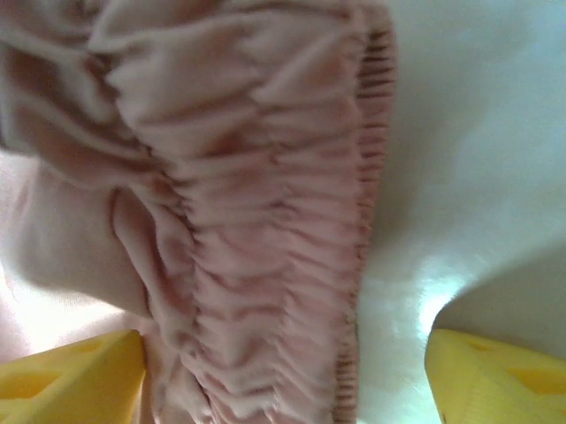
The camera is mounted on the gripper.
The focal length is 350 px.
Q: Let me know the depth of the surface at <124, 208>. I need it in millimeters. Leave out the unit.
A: 77
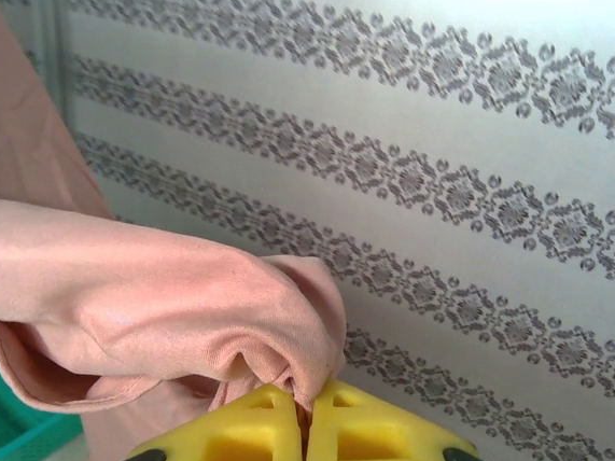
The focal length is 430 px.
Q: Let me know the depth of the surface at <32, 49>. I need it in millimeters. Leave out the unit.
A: 710
